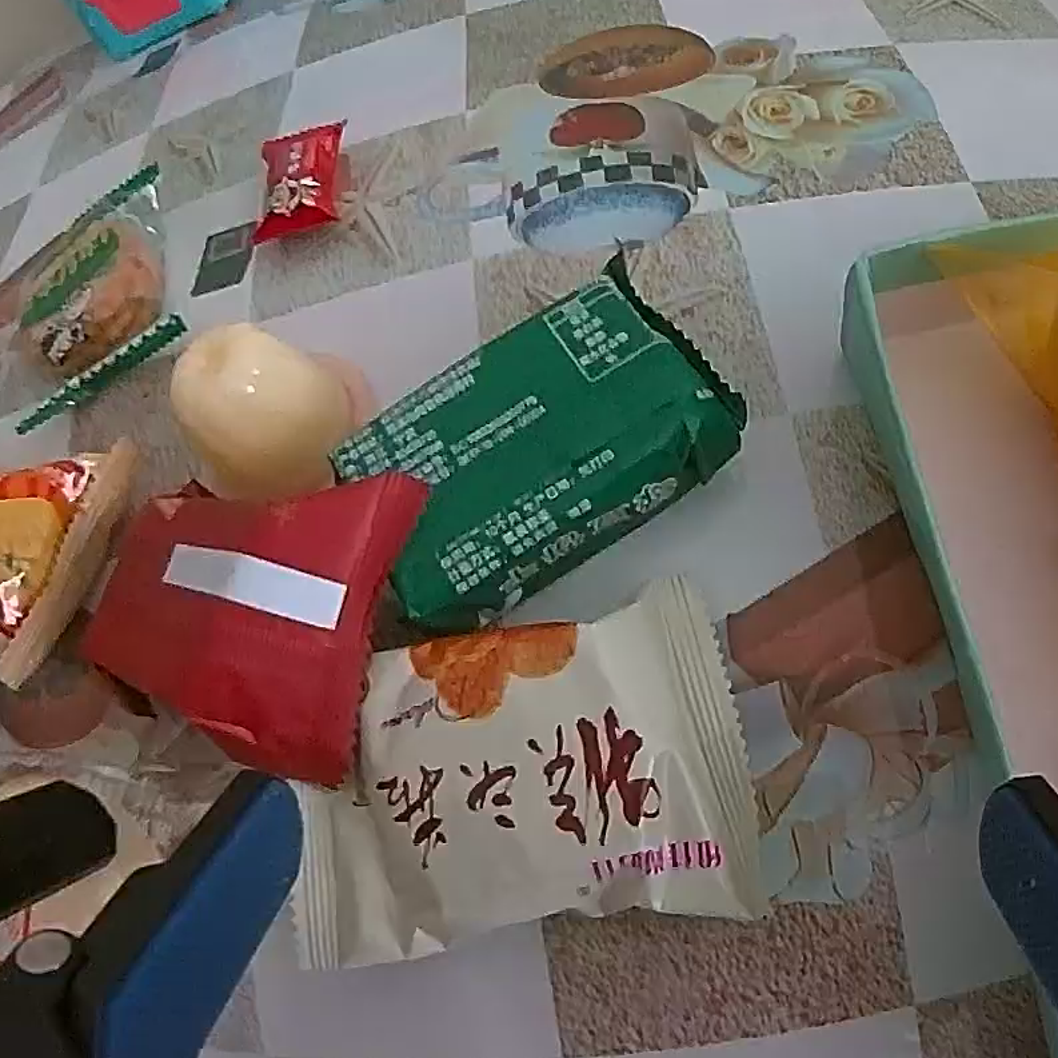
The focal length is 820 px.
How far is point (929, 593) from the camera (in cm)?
15.6
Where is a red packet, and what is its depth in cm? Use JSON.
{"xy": [303, 160], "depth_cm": 20.2}
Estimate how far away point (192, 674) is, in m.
0.126
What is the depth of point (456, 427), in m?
0.154
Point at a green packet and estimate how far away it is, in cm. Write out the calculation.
Pixel: (549, 443)
Endpoints: (412, 534), (693, 346)
Apparent span = sqrt((693 - 412)^2 + (534 - 346)^2) = 338 px
Actual span: about 6.4 cm
Distance from the camera = focal length * actual span / apparent span = 820 * 6.4 / 338 = 15.5 cm
